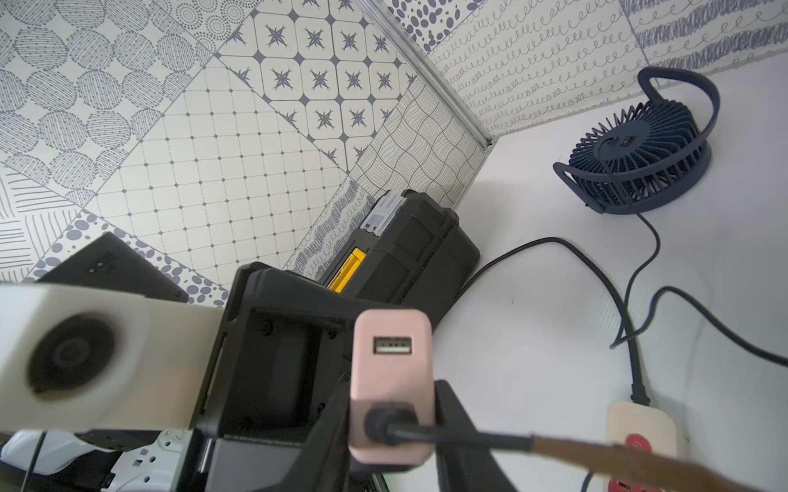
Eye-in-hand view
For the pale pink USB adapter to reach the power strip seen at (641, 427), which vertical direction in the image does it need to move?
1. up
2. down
2
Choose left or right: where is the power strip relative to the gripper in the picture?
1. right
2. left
1
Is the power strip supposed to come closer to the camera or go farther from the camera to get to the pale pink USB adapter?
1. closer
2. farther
1
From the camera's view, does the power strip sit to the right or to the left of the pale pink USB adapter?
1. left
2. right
2
